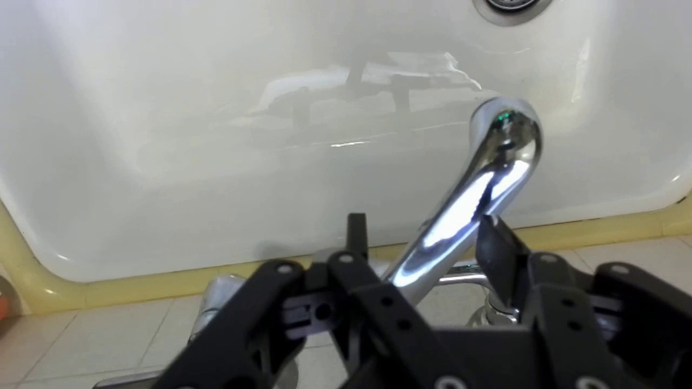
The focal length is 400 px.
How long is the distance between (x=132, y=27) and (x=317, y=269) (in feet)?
1.61

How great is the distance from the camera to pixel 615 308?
0.370ft

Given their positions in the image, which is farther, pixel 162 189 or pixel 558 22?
pixel 162 189

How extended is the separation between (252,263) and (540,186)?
1.143 feet

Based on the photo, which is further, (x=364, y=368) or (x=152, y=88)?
(x=152, y=88)

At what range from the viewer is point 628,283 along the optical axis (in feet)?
0.36

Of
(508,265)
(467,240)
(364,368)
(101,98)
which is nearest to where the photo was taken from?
(364,368)

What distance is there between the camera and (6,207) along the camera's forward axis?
0.41m

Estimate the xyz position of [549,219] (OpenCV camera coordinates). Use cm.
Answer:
(22.4, 2.6, 44.4)

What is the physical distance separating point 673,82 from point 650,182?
0.354ft

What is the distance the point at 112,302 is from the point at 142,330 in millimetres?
68

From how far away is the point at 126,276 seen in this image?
0.46 meters

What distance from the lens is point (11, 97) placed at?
0.41 m

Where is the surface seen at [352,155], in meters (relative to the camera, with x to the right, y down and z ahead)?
(0.004, -0.058, 0.557)

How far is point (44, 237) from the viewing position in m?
0.43

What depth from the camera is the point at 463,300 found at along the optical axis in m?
0.38

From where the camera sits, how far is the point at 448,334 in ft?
0.30

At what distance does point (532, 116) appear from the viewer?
16.9 cm

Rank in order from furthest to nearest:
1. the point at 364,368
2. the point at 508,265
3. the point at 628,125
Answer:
the point at 628,125 → the point at 508,265 → the point at 364,368

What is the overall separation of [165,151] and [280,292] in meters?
0.51

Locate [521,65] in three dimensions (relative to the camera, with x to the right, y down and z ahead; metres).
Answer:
(0.225, -0.171, 0.518)

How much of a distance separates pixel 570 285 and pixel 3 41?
54.0 cm

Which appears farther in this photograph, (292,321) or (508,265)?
(508,265)
